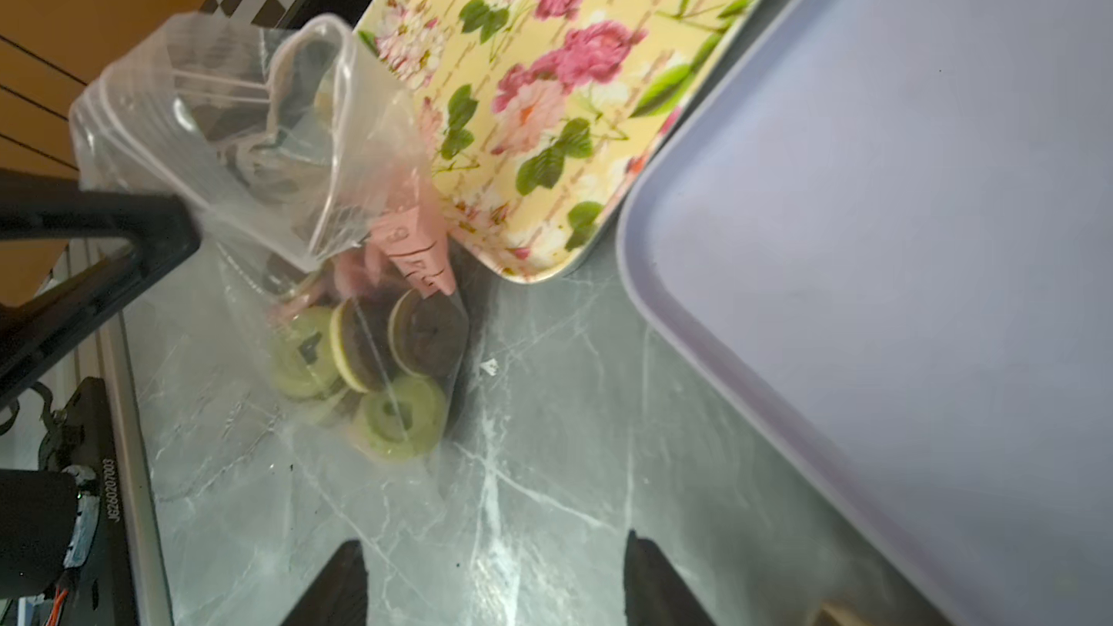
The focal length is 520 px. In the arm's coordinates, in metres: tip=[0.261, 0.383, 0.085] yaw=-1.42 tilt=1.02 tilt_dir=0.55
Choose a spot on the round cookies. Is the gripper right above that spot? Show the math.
Round cookies: pixel (364, 366)
Spot straight below the gripper: (633, 556)
Error right in the picture ≈ -0.072 m
Error up in the picture ≈ 0.052 m
Picture right, in the arm's axes = (cos(yaw), sin(yaw)) = (cos(-1.42), sin(-1.42)) = (0.150, -0.989)
Picture up, in the arm's axes = (-sin(yaw), cos(yaw)) = (0.989, 0.150)
Move = error right · picture right + error up · picture up = -0.072 · (0.150, -0.989) + 0.052 · (0.989, 0.150) = (0.041, 0.079) m
New position = tip + move = (0.261, 0.383) + (0.041, 0.079) = (0.302, 0.462) m
Distance to move = √(0.041² + 0.079²) = 0.089 m
Lined up (within 0.02 m)? 0.089 ≥ 0.02, so no
